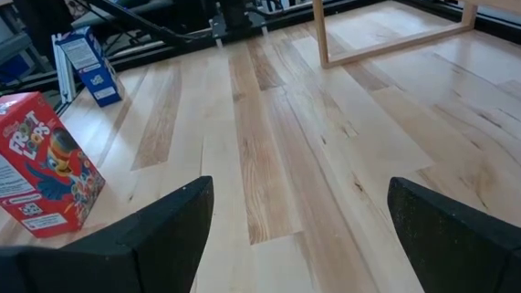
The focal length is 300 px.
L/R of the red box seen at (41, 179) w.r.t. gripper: Left.
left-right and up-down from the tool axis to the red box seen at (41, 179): Left 22.1 cm, then down 7.0 cm.
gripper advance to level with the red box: 13.8 cm.
